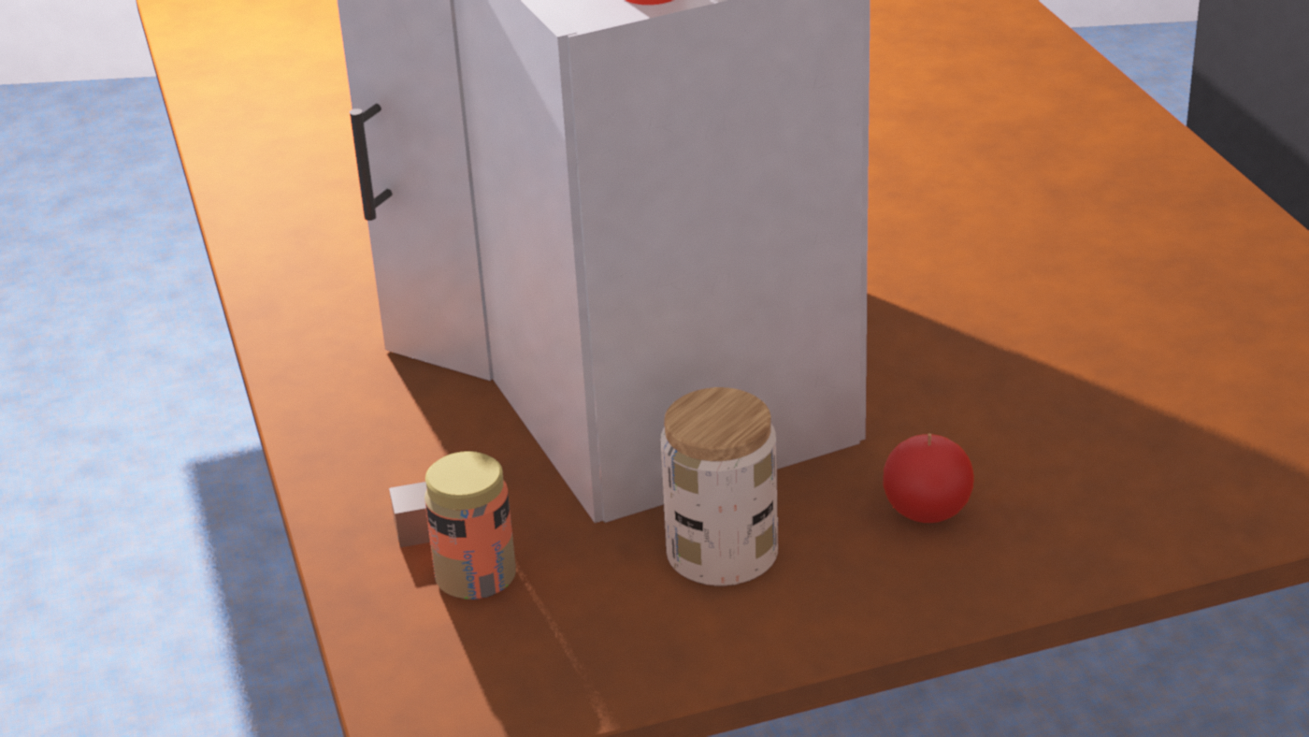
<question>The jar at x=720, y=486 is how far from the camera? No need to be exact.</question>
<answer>around 1.6 metres</answer>
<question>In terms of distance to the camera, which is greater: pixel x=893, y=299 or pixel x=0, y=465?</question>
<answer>pixel x=0, y=465</answer>
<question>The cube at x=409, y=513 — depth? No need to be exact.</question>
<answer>around 1.7 metres</answer>
